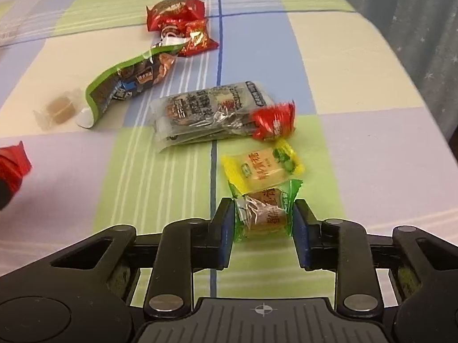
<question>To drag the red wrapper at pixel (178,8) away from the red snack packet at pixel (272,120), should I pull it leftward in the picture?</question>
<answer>Yes.</answer>
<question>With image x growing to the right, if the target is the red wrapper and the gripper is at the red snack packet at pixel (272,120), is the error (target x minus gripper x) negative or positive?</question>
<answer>Negative.</answer>
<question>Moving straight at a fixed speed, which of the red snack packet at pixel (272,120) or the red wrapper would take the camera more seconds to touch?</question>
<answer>The red wrapper.</answer>
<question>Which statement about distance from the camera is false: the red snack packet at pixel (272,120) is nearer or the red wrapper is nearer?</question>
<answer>The red wrapper is nearer.</answer>
